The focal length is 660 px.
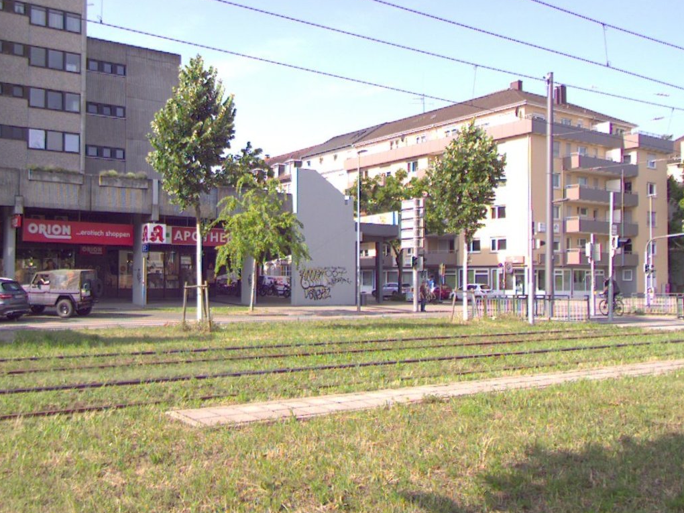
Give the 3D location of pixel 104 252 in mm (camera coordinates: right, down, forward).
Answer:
(-14944, -234, 39828)

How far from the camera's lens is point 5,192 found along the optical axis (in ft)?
97.2

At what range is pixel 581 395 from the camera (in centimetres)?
768

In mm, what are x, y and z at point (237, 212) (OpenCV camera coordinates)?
(-5250, -2133, 32699)

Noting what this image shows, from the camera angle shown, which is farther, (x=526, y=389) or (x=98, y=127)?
(x=98, y=127)

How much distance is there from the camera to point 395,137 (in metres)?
74.1

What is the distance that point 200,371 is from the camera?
29.2 feet

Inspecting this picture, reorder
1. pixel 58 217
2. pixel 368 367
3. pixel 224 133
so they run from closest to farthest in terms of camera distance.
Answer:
pixel 368 367
pixel 224 133
pixel 58 217

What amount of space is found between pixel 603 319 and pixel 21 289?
69.4 feet

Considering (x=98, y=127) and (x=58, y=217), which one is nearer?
(x=58, y=217)

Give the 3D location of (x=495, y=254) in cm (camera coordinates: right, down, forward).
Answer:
(1362, -16, 6347)

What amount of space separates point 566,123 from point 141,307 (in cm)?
4689

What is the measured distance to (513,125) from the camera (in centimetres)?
6171

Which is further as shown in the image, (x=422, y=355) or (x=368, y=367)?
(x=422, y=355)

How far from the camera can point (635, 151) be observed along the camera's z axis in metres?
69.7

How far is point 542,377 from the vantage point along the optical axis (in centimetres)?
934

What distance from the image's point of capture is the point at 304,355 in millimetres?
11317

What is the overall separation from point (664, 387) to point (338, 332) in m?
7.91

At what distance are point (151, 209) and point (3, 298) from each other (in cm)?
1158

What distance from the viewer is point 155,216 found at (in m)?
42.2

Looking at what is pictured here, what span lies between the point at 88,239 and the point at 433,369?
3407cm

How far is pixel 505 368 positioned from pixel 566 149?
2312 inches

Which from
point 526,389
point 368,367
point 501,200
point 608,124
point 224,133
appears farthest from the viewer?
point 608,124
